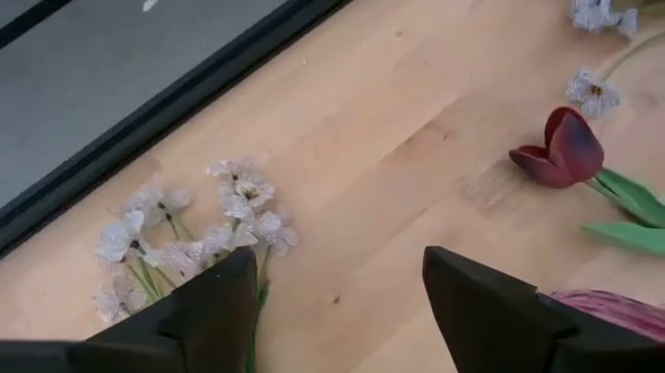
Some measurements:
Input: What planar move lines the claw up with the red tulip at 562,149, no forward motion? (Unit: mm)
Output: 148 mm to the right; 11 mm up
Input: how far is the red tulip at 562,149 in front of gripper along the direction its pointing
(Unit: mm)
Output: Around 127 mm
